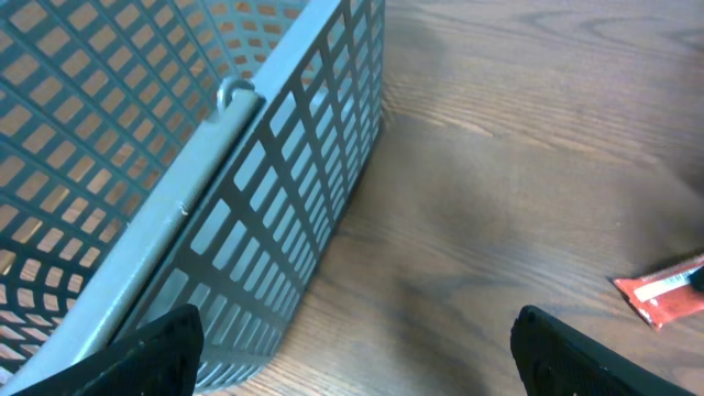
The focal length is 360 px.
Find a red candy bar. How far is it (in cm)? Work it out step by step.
Pixel: (663, 297)
Opposite edges: (659, 272), (672, 319)
Size in the image = √((672 − 659)² + (319 − 272)²) = 49 px
Actual size ≈ 4.4 cm
Distance from the camera = focal length × actual size / size in the image = 360 × 4.4 / 49 = 32.3 cm
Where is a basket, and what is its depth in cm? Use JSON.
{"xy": [182, 168], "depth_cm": 12.6}
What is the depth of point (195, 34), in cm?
42.5
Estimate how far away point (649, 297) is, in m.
0.337
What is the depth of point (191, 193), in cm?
12.3
